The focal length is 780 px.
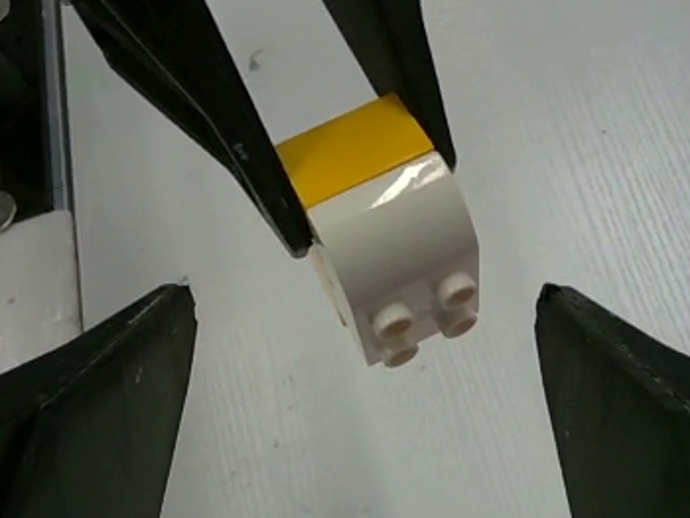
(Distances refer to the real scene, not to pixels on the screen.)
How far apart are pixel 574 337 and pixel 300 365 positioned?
0.324m

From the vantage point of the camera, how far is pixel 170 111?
0.189 metres

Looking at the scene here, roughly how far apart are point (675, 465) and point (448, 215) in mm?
90

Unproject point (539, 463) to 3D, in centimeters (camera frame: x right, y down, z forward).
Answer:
(9.6, 10.0, 38.9)

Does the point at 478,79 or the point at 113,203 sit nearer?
the point at 478,79

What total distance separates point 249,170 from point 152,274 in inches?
12.85

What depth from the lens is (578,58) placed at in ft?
1.498

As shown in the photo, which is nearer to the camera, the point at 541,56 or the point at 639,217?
the point at 639,217

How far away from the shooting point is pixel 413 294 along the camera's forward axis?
0.561 feet

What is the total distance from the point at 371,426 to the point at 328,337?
0.178 ft

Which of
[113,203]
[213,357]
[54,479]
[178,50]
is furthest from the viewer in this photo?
[113,203]

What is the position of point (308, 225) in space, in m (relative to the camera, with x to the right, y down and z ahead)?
(-0.008, -0.008, 0.175)

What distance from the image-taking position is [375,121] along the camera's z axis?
173 mm

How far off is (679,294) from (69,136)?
397 mm

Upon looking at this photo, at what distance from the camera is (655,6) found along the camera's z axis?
0.455 meters

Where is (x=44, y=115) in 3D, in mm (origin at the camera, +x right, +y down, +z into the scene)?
(-208, -100, 535)

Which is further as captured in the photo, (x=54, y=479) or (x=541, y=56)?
(x=541, y=56)

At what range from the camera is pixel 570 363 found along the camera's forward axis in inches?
4.89

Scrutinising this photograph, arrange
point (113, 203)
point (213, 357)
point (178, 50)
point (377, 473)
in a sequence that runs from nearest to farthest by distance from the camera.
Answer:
point (178, 50)
point (377, 473)
point (213, 357)
point (113, 203)

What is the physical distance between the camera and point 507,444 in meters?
0.396

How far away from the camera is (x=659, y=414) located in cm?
8.6

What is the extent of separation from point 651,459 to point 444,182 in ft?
0.286

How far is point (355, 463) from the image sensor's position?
1.347ft
